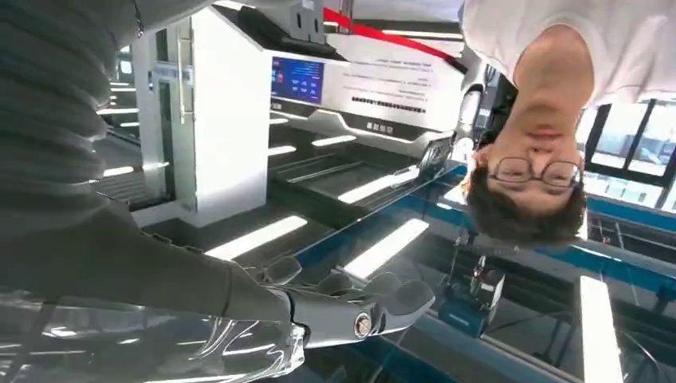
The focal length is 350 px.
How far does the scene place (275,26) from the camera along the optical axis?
1.153 meters

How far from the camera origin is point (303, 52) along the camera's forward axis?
1219 mm

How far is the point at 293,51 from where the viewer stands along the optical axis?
118.1cm
